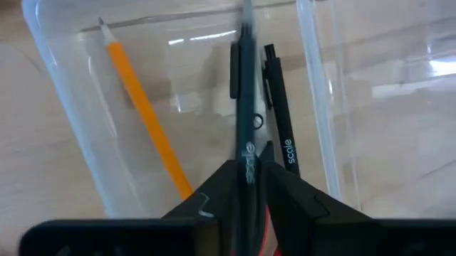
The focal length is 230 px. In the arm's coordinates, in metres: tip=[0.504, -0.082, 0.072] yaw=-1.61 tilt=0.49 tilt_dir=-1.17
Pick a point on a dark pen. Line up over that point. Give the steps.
Dark pen: at (245, 84)
Going straight down, the gripper lands at: (208, 147)
Offset right in the picture ≈ 0.013 m
Offset up in the picture ≈ 0.042 m
Picture right, in the arm's axes = (cos(yaw), sin(yaw)) = (cos(-1.61), sin(-1.61)) = (-0.039, -0.999)
Picture up, in the arm's axes = (-sin(yaw), cos(yaw)) = (0.999, -0.039)
Move = offset right × picture right + offset up × picture up = 0.013 × (-0.039, -0.999) + 0.042 × (0.999, -0.039) = (0.041, -0.015) m
Goal = tip + move = (0.504, -0.082) + (0.041, -0.015) = (0.545, -0.097) m
Distance to move = √(0.041² + (-0.015)²) = 0.044 m
Lined up already (within 0.02 m)? 0.044 ≥ 0.02, so no
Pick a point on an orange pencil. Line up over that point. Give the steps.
Orange pencil: at (142, 107)
Going straight down, the gripper lands at: (208, 147)
Offset right in the picture ≈ -0.042 m
Offset up in the picture ≈ 0.028 m
Picture right, in the arm's axes = (cos(yaw), sin(yaw)) = (cos(-1.61), sin(-1.61)) = (-0.039, -0.999)
Picture up, in the arm's axes = (-sin(yaw), cos(yaw)) = (0.999, -0.039)
Move = offset right × picture right + offset up × picture up = -0.042 × (-0.039, -0.999) + 0.028 × (0.999, -0.039) = (0.030, 0.041) m
Goal = tip + move = (0.504, -0.082) + (0.030, 0.041) = (0.534, -0.041) m
Distance to move = √(0.030² + 0.041²) = 0.051 m
Lined up already (within 0.02 m)? 0.051 ≥ 0.02, so no
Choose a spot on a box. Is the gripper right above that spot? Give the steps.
Box: at (63, 78)
Going straight down, the gripper lands at: (208, 147)
Offset right in the picture ≈ -0.081 m
Offset up in the picture ≈ 0.045 m
Picture right, in the arm's axes = (cos(yaw), sin(yaw)) = (cos(-1.61), sin(-1.61)) = (-0.039, -0.999)
Picture up, in the arm's axes = (-sin(yaw), cos(yaw)) = (0.999, -0.039)
Move = offset right × picture right + offset up × picture up = -0.081 × (-0.039, -0.999) + 0.045 × (0.999, -0.039) = (0.048, 0.079) m
Goal = tip + move = (0.504, -0.082) + (0.048, 0.079) = (0.552, -0.003) m
Distance to move = √(0.048² + 0.079²) = 0.092 m
Lined up (within 0.02 m)? 0.092 ≥ 0.02, so no
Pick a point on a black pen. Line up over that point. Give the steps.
Black pen: at (281, 135)
Going straight down, the gripper lands at: (208, 147)
Offset right in the picture ≈ 0.043 m
Offset up in the picture ≈ 0.009 m
Picture right, in the arm's axes = (cos(yaw), sin(yaw)) = (cos(-1.61), sin(-1.61)) = (-0.039, -0.999)
Picture up, in the arm's axes = (-sin(yaw), cos(yaw)) = (0.999, -0.039)
Move = offset right × picture right + offset up × picture up = 0.043 × (-0.039, -0.999) + 0.009 × (0.999, -0.039) = (0.007, -0.043) m
Goal = tip + move = (0.504, -0.082) + (0.007, -0.043) = (0.511, -0.125) m
Distance to move = √(0.007² + (-0.043)²) = 0.044 m
Lined up already (within 0.02 m)? 0.044 ≥ 0.02, so no
